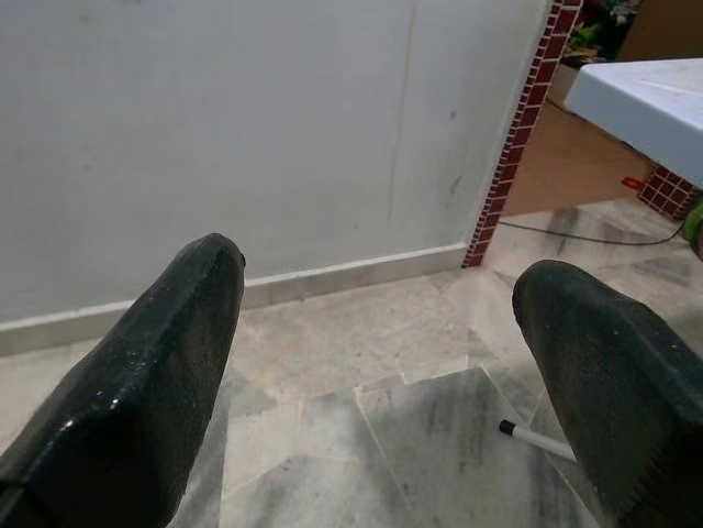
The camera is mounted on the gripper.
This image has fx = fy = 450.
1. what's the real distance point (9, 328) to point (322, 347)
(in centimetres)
Somewhere around 67 centimetres.
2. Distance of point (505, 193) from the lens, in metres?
I'd say 1.18 metres.
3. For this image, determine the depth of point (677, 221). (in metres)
1.60 metres.
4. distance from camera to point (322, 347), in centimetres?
It's roughly 107 centimetres from the lens.
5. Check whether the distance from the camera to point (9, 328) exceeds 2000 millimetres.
No.
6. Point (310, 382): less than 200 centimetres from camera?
Yes.
